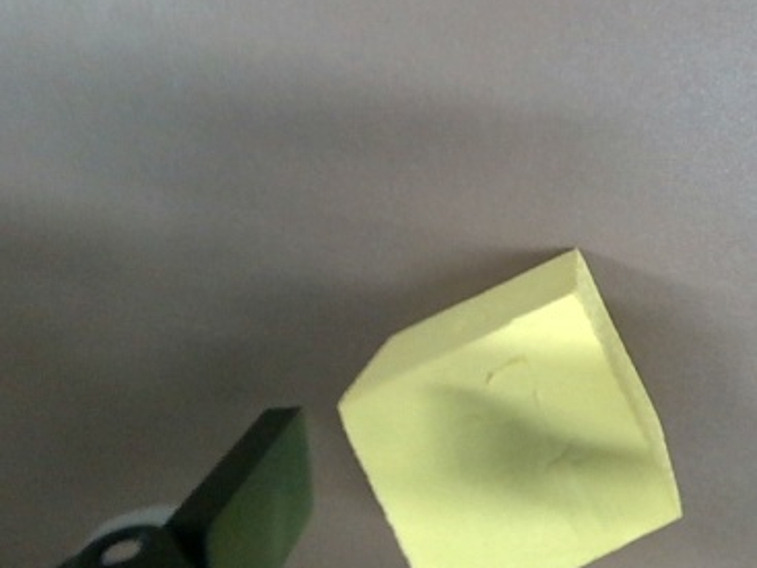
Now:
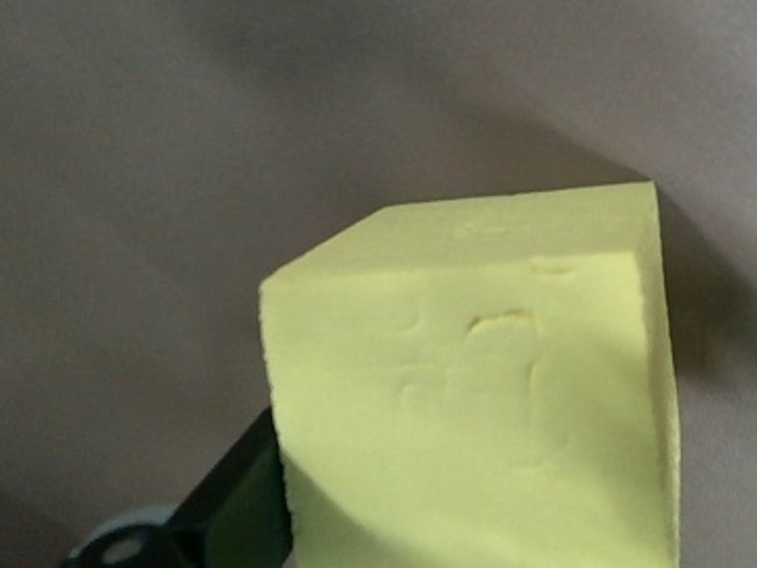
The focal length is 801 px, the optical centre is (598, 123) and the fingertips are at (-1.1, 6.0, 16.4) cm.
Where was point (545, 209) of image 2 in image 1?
[507, 293]
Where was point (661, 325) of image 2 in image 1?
[613, 339]
